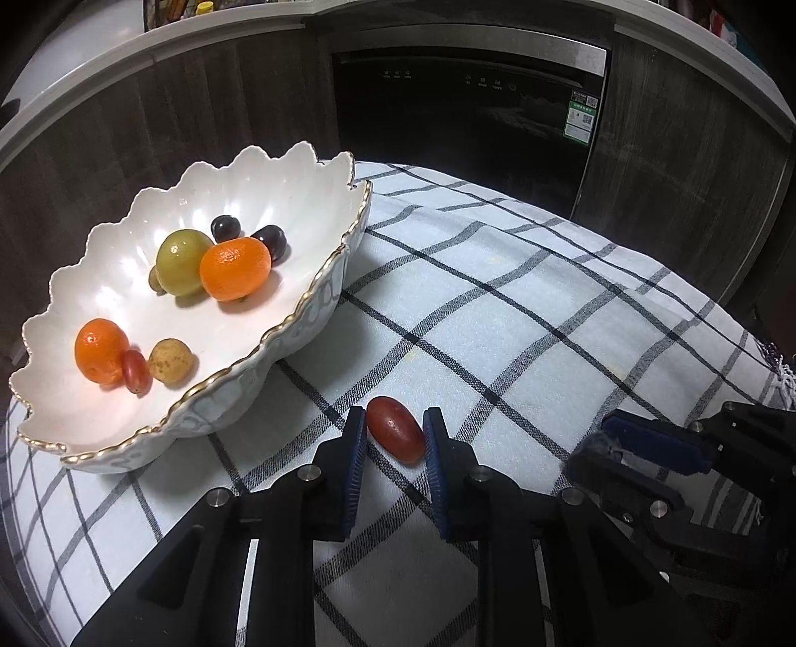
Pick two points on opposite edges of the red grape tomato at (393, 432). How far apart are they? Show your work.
Real size ~ 1.8 cm
Edges: (380, 445), (412, 414)
Apparent size = sqrt((412 - 380)**2 + (445 - 414)**2) = 45 px
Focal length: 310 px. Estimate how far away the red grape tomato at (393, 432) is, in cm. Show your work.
Depth = focal length * real size / apparent size = 310 * 1.8 / 45 = 12.4 cm
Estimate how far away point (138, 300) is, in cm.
19.0
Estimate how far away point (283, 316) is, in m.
0.17
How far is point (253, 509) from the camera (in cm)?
6.7
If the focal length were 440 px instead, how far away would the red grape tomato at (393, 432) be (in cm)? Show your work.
Depth = focal length * real size / apparent size = 440 * 1.8 / 45 = 17.6 cm
